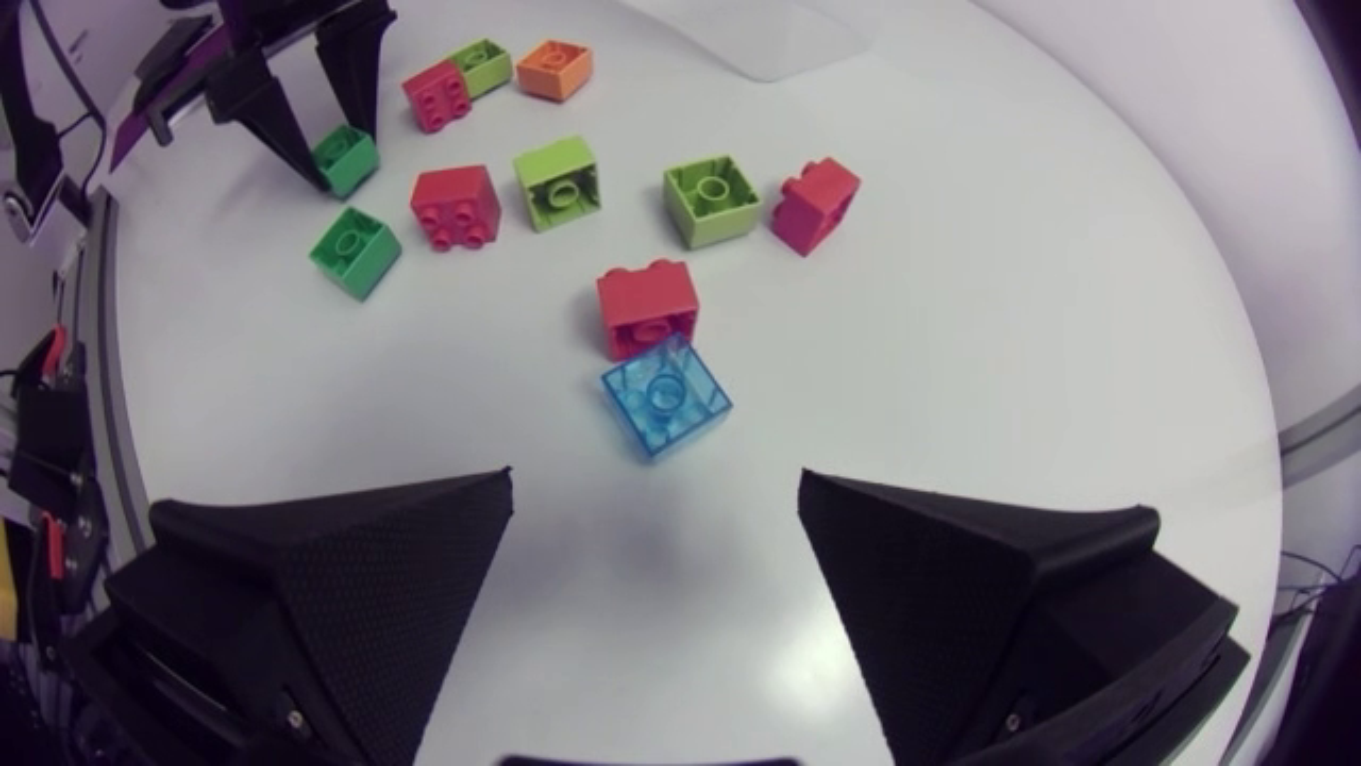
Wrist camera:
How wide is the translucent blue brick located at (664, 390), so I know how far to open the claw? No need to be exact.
approximately 3 cm
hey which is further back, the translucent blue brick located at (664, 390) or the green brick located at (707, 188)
the green brick
